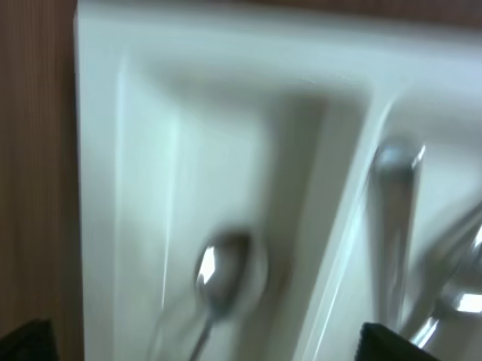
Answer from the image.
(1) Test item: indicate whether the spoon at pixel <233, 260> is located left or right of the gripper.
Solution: Right.
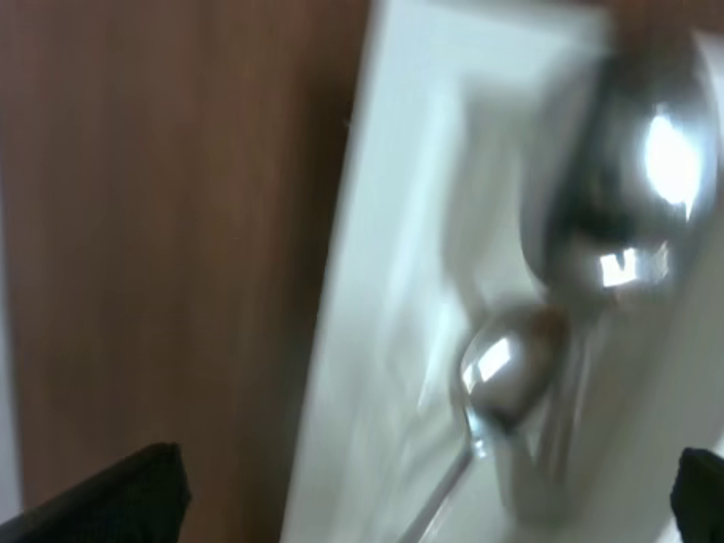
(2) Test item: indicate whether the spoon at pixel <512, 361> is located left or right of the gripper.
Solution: Right.
